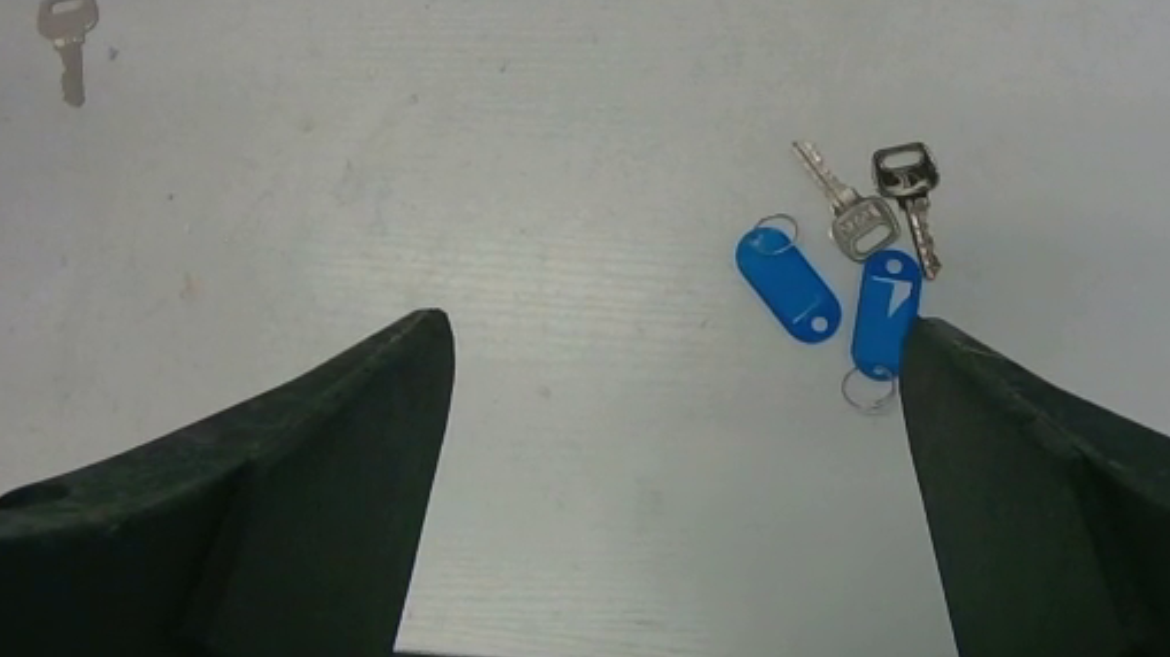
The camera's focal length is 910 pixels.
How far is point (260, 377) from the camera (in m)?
0.340
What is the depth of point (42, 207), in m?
0.358
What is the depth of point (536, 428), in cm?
33.1
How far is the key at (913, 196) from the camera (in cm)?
34.7
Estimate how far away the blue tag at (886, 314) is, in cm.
33.3
